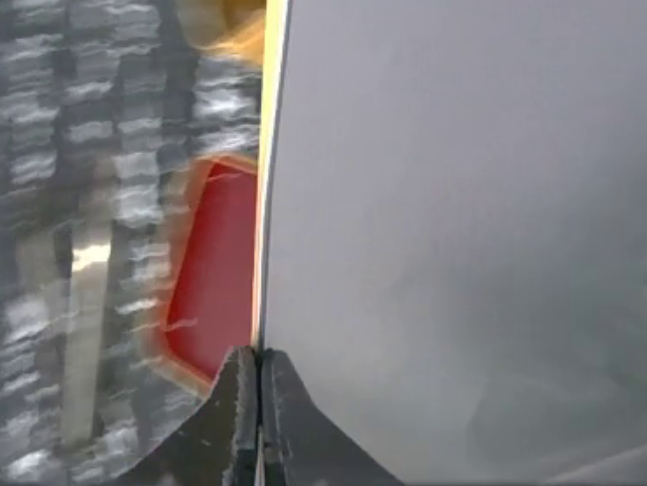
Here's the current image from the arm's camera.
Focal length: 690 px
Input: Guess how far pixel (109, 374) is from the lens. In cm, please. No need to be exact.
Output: 58 cm
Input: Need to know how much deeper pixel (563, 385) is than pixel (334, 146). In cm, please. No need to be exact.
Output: 5 cm
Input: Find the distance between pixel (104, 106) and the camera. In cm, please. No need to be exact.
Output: 60 cm
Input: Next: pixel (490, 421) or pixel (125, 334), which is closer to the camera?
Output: pixel (490, 421)
